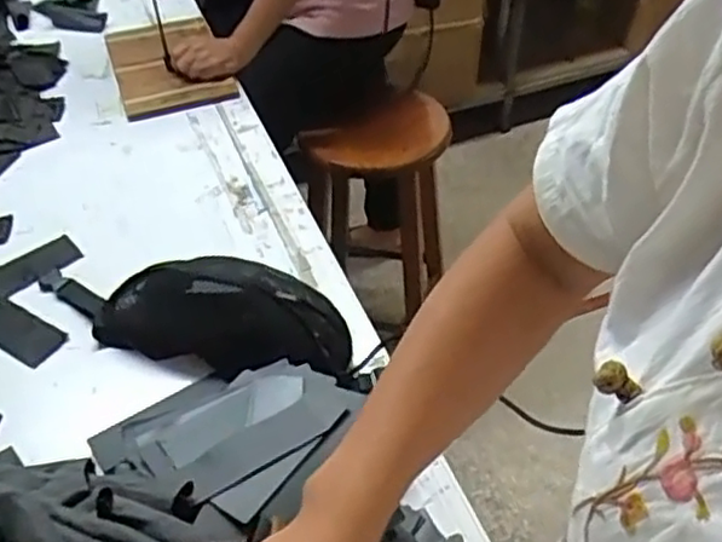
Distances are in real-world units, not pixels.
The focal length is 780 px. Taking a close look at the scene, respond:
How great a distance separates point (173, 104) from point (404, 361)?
0.908 metres

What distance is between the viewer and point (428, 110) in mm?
1558

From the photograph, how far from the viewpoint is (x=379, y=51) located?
1.470 metres

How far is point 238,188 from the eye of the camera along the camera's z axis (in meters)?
1.108

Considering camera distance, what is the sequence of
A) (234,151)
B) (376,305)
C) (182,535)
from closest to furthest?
1. (182,535)
2. (234,151)
3. (376,305)

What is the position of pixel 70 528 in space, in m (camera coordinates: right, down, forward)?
(-0.214, 0.190, 0.569)

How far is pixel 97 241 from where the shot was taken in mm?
1032

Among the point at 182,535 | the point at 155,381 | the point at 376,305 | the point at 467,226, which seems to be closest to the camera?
the point at 182,535

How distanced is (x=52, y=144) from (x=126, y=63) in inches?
8.39

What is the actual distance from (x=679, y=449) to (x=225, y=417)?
514 mm

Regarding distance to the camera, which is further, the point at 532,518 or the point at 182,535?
the point at 532,518

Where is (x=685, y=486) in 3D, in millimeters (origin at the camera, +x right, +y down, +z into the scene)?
(107, 71, 258)

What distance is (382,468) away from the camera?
1.444 feet

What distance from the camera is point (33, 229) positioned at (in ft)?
3.394

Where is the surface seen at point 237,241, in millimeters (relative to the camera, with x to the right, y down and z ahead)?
(-169, -41, 1061)

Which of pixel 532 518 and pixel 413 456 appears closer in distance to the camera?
pixel 413 456

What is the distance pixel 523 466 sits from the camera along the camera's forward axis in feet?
5.371

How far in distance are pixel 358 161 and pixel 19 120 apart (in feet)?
1.841

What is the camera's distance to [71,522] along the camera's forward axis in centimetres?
58.2

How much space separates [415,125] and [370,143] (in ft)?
0.326

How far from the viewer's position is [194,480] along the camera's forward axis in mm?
651

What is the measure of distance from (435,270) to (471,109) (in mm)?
729

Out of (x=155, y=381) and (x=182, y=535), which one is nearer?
(x=182, y=535)
